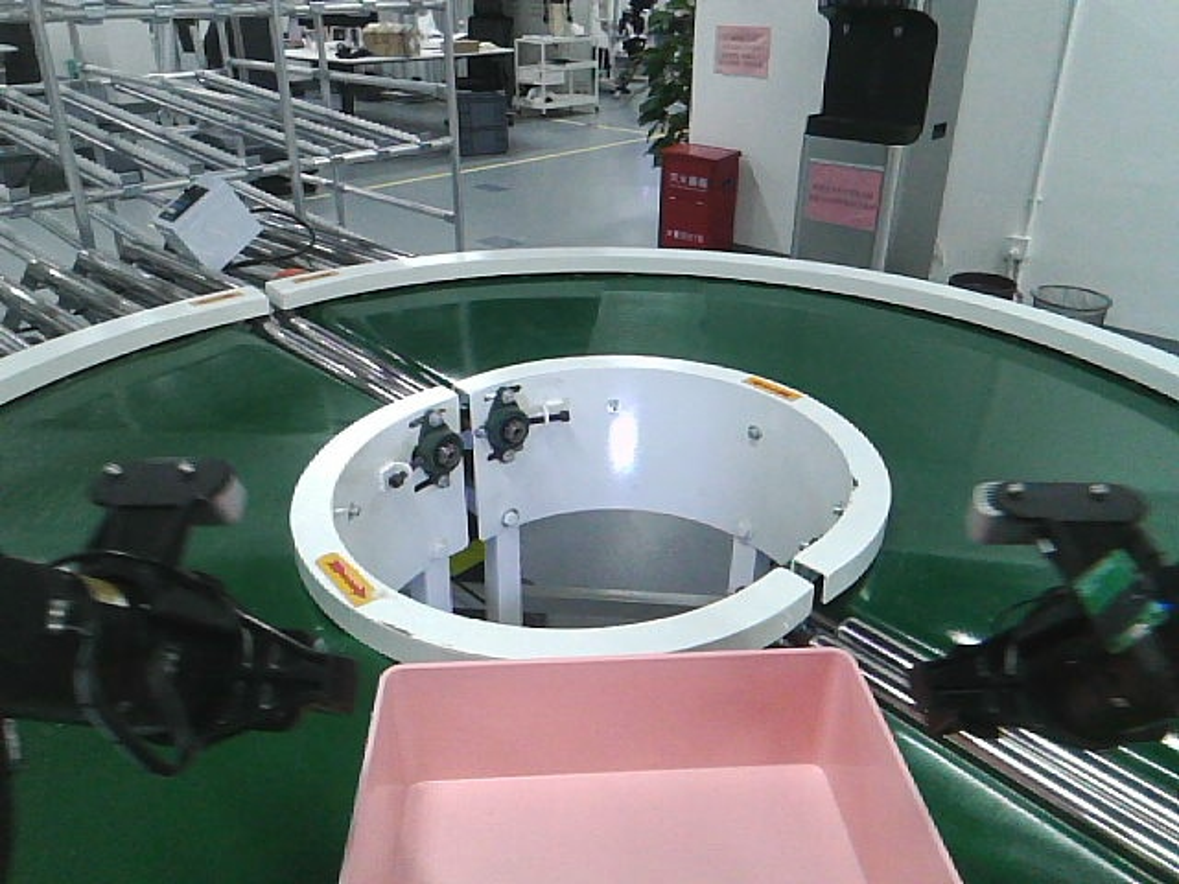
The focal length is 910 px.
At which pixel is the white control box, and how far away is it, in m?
(209, 220), 1.873 m
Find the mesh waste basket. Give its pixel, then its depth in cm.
(1097, 304), 328.3 cm
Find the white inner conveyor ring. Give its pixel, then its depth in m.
(389, 503), 1.092 m
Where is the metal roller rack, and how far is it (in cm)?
(293, 107), 241.8 cm
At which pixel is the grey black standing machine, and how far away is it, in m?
(855, 212), 3.281 m
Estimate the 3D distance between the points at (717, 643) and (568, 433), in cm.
57.3
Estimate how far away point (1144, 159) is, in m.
2.95
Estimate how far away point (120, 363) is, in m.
1.33
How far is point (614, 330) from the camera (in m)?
1.49
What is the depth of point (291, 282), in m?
1.60
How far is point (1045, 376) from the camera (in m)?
1.35
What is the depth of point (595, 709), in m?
0.63
